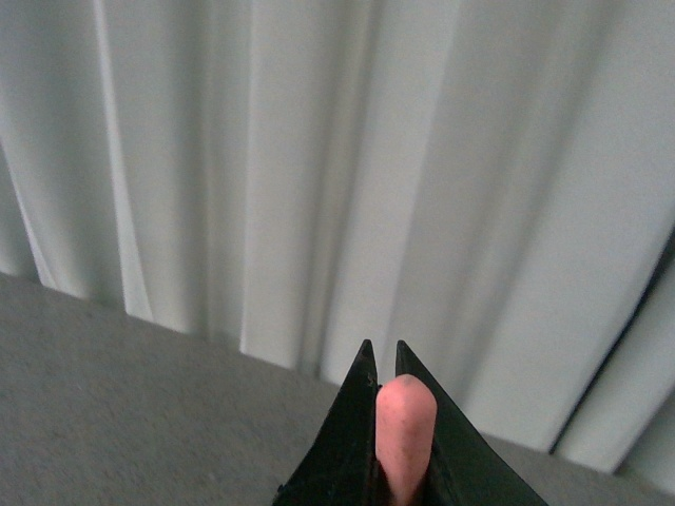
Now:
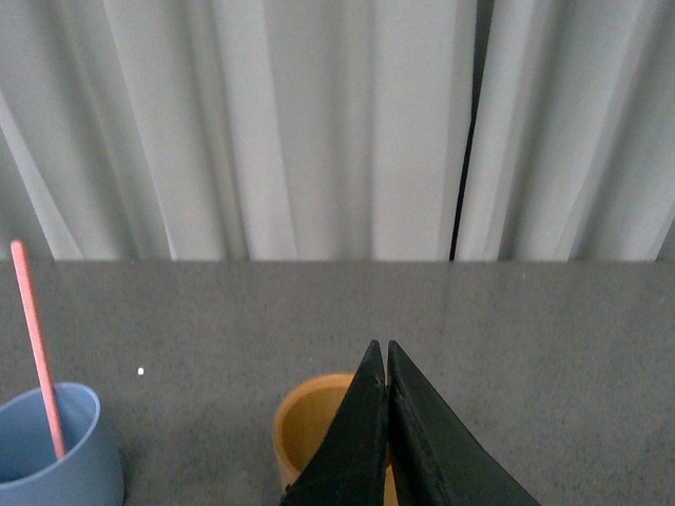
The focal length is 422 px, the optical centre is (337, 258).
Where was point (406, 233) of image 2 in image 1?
[511, 411]
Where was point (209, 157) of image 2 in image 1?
[311, 266]
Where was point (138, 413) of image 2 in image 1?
out of view
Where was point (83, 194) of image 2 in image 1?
[171, 265]
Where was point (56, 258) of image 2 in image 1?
[127, 312]
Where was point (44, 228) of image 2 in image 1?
[125, 283]
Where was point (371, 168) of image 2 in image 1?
[493, 333]
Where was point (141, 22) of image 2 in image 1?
[283, 127]
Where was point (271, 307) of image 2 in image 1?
hidden
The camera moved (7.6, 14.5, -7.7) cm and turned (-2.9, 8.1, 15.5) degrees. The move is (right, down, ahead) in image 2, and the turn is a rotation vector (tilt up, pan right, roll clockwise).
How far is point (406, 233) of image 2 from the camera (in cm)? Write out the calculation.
Match in image 1: (511, 411)
Lens distortion: small
Without the rotation = (511, 411) rotated by (2.9, -8.1, -15.5) degrees = (472, 340)
Disparity in y = 340 - 233 = 107 px
Pixels from centre = 340 - 258 = 82 px
Depth = (focal length * move down - pixels from centre * move ahead) / disparity = (422 * 14.5 - 82 * (-7.7)) / 107 = (6119 - (-631.4)) / 107 = 6750.4 / 107 = 63.1 cm
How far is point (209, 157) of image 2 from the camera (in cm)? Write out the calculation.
Match in image 1: (311, 266)
Lens distortion: small
Without the rotation = (311, 266) rotated by (2.9, -8.1, -15.5) degrees = (251, 260)
Disparity in y = 260 - 157 = 103 px
Pixels from centre = 260 - 258 = 2 px
Depth = (focal length * move down - pixels from centre * move ahead) / disparity = (422 * 14.5 - 2 * (-7.7)) / 103 = (6119 - (-15.4)) / 103 = 6134.4 / 103 = 59.6 cm
